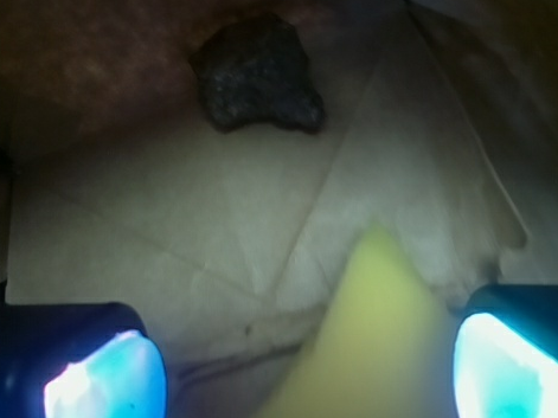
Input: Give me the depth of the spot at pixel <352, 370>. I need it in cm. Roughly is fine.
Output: Approximately 8 centimetres.
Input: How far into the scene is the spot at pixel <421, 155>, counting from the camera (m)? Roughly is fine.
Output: Approximately 0.11 metres.
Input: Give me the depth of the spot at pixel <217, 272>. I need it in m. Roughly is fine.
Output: Approximately 0.12 metres.
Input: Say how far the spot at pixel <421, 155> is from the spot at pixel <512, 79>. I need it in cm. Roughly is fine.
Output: Approximately 3 centimetres.
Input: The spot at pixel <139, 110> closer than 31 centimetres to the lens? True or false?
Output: True.
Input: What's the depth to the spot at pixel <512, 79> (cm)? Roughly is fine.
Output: Approximately 11 centimetres.
